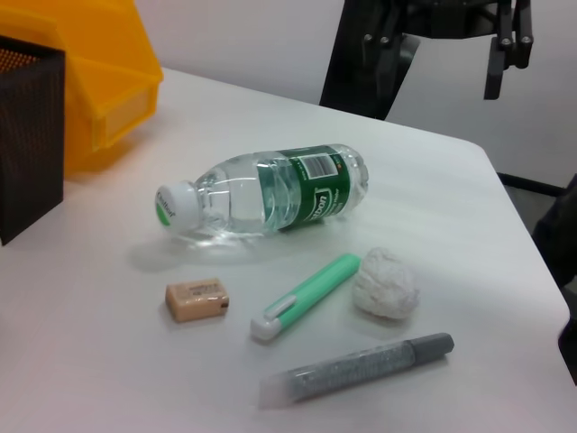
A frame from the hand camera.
Operator: Which appears later when sweeping across the photo from right to left, the white paper ball or the bottle at (261, 191)?
Robot: The bottle
Operator: Would a small pan to the left move the white paper ball closer to the edge of the picture?
Robot: Yes
Operator: Which image direction, left or right, takes a centred tool toward the yellow bin at (113, 68)?
Robot: Left
